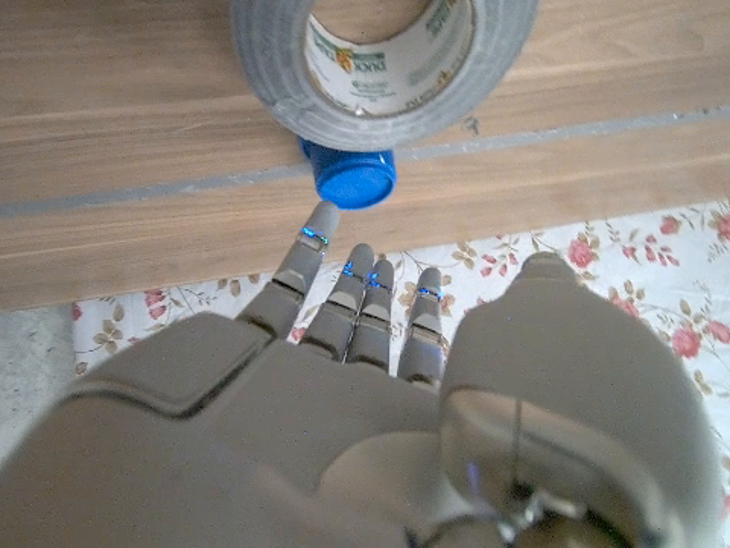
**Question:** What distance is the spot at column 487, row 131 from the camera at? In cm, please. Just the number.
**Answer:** 30.9

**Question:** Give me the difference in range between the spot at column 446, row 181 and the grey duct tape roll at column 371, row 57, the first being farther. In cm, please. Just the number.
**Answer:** 17.3

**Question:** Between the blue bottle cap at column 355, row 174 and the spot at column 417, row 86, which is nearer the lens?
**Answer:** spot at column 417, row 86

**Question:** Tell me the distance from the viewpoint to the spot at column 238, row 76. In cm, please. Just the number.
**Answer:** 22.1

